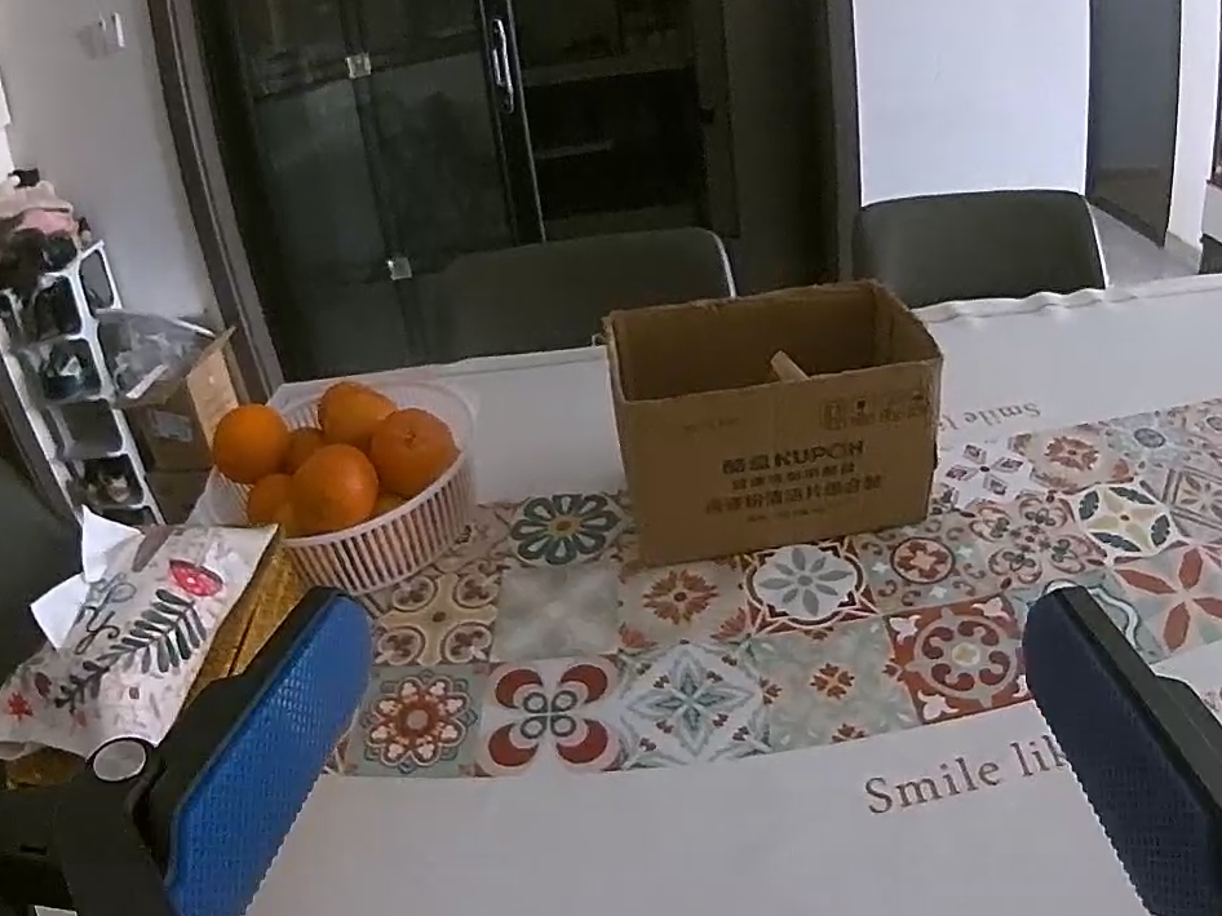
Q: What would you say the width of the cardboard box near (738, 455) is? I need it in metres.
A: 0.228 m
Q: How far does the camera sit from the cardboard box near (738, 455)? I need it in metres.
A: 0.554 m
